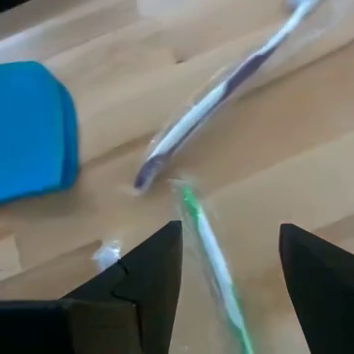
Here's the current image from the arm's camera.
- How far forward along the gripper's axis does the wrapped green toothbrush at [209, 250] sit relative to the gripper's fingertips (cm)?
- 6.4 cm
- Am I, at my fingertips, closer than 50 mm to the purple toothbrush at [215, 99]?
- nope
